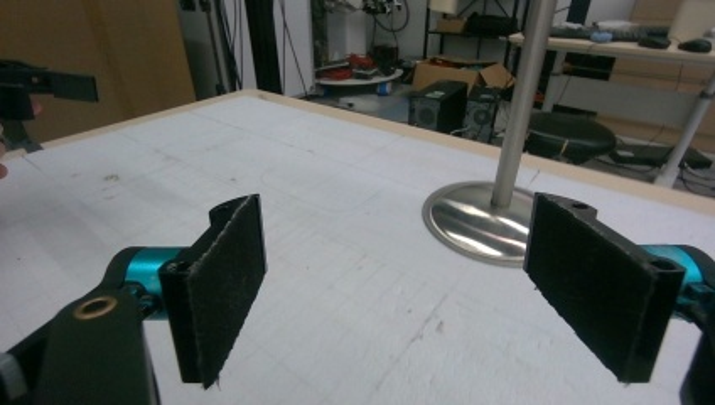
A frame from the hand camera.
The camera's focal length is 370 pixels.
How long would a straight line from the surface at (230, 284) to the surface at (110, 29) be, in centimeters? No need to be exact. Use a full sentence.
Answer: The Euclidean distance from the surface at (230, 284) to the surface at (110, 29) measures 208 cm.
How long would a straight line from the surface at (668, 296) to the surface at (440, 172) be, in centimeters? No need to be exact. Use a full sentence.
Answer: The Euclidean distance from the surface at (668, 296) to the surface at (440, 172) measures 41 cm.
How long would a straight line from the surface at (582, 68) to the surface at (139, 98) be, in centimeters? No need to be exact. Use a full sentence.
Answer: The Euclidean distance from the surface at (582, 68) to the surface at (139, 98) measures 241 cm.
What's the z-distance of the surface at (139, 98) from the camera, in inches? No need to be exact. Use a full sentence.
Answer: From the lens, the surface at (139, 98) is about 72 in away.
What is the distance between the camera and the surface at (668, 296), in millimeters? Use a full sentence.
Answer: Relative to the camera, the surface at (668, 296) sits at a depth of 62 mm.
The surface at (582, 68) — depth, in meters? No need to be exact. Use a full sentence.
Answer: Seen from the camera, the surface at (582, 68) lies at a depth of 2.08 m.
